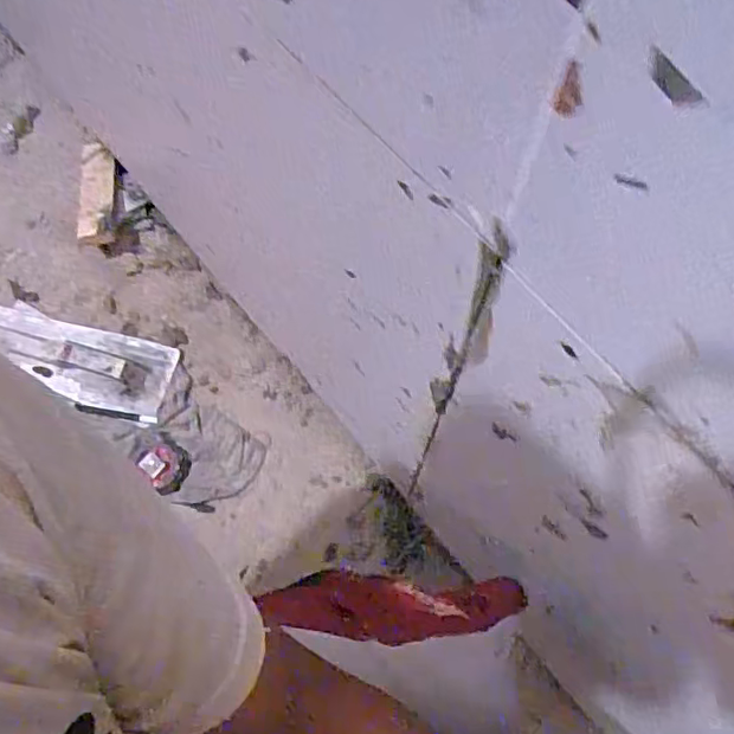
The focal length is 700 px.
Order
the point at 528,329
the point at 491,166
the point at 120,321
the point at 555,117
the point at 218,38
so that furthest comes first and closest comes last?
1. the point at 120,321
2. the point at 218,38
3. the point at 528,329
4. the point at 491,166
5. the point at 555,117

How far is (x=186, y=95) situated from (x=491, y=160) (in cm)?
33.8

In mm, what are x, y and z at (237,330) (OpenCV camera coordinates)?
(-178, -50, 962)

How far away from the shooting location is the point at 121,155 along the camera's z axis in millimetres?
1053

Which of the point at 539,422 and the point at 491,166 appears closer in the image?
the point at 491,166

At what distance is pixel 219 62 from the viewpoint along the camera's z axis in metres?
0.42

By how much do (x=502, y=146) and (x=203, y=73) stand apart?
287 mm

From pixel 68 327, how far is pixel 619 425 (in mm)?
830

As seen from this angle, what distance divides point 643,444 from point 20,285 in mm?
967

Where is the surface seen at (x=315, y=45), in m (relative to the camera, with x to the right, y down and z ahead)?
(-0.024, -0.153, 0.332)

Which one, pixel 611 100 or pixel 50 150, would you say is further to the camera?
pixel 50 150

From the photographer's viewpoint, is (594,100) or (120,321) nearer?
(594,100)

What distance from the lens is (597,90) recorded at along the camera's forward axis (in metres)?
0.20

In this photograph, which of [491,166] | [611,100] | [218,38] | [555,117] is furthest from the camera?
[218,38]

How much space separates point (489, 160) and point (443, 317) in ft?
0.48

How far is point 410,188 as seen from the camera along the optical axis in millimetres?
327

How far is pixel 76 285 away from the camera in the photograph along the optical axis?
3.347 feet

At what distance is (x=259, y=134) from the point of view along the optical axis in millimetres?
469

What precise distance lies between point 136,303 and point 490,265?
0.79 meters

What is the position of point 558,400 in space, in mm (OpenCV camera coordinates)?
(92, 16, 338)

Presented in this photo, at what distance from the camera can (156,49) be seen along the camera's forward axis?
495 mm

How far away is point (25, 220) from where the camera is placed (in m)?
1.06

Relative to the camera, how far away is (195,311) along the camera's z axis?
0.98 meters
